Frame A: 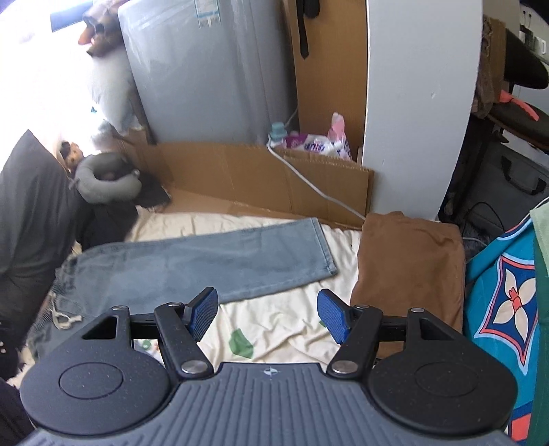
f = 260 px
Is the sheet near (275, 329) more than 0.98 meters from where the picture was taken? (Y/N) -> N
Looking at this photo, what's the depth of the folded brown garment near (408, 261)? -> 0.519 meters from the camera.
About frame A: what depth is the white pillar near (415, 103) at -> The depth is 0.455 meters.
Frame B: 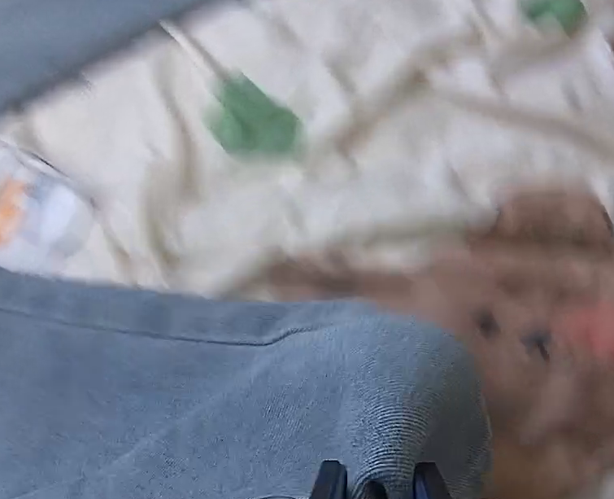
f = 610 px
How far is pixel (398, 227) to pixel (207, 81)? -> The distance is about 0.160 meters.
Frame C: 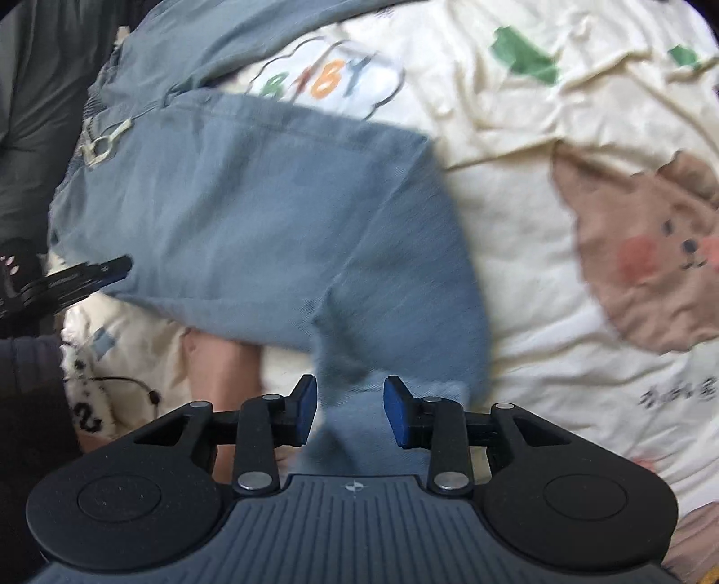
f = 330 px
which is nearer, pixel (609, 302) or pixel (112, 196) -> Closer: pixel (609, 302)
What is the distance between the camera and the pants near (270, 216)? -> 0.237 meters or so.
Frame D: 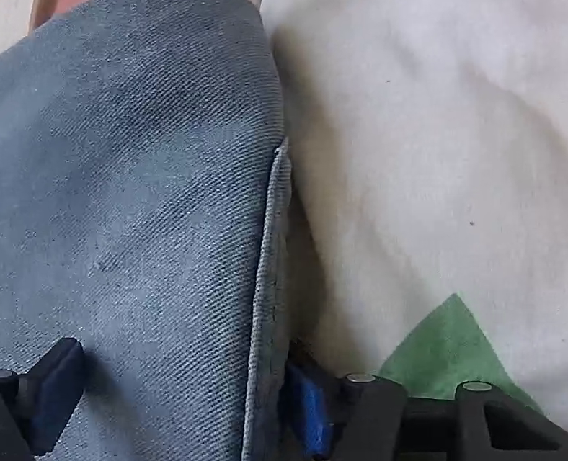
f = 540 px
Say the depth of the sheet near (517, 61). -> I'd estimate 0.131 meters.
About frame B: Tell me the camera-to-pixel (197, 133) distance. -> That's 0.371 meters.
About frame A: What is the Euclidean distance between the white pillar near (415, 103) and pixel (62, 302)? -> 1.139 meters or so.
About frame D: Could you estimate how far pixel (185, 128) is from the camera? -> It's about 0.148 meters away.
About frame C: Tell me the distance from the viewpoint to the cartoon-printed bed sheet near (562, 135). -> Roughly 0.219 meters from the viewpoint.
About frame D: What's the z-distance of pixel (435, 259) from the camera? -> 0.133 meters.
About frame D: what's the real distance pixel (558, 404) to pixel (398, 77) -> Estimated: 0.099 meters.
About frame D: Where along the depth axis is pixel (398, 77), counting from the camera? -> The camera is 0.152 meters from pixel (398, 77).
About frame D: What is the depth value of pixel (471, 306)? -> Around 0.125 meters.
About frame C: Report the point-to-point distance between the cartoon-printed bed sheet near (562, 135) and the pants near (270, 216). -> My estimate is 0.249 meters.
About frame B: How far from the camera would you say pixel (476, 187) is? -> It's 0.353 meters away.
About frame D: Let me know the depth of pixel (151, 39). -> I'd say 0.155 meters.
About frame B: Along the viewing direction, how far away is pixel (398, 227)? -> 0.340 meters, roughly.
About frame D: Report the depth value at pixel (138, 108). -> I'd say 0.152 meters.
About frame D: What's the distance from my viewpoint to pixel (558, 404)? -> 0.107 meters.
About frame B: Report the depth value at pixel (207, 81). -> I'd say 0.386 meters.
